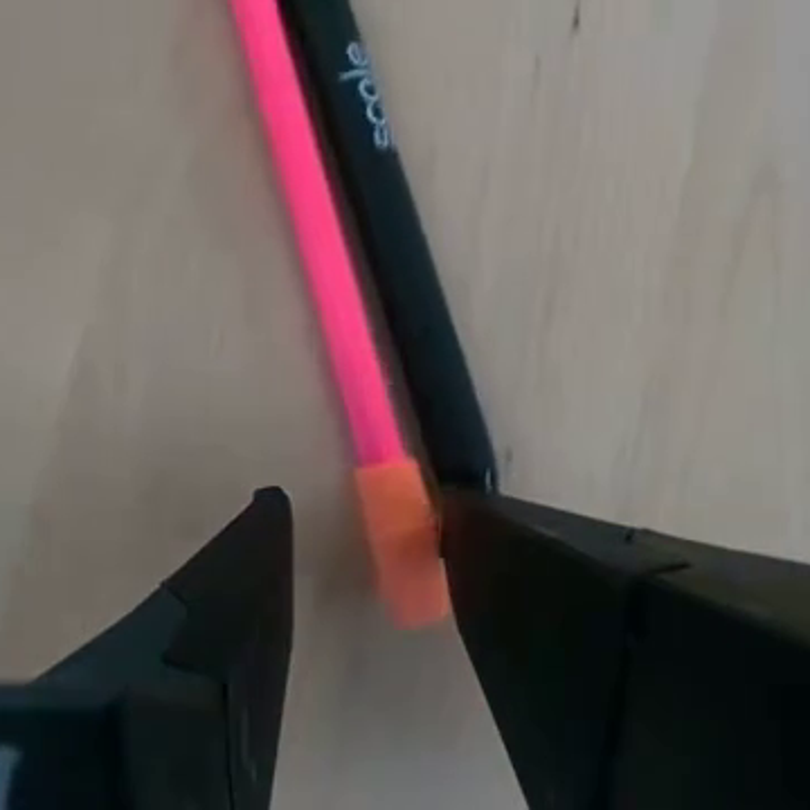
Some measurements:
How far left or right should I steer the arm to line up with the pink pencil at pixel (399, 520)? 0.3 centimetres right.
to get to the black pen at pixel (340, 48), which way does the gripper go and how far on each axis To get to the black pen at pixel (340, 48): 0.6 centimetres left, 6.8 centimetres up and 4.0 centimetres forward.
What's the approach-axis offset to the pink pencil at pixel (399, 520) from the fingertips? 0.6 centimetres in the pointing direction.
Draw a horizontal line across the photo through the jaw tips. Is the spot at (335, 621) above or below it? The spot at (335, 621) appears below the jaw tips in the photo.
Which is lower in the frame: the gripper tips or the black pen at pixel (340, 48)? In the frame, the gripper tips appear lower than the black pen at pixel (340, 48).
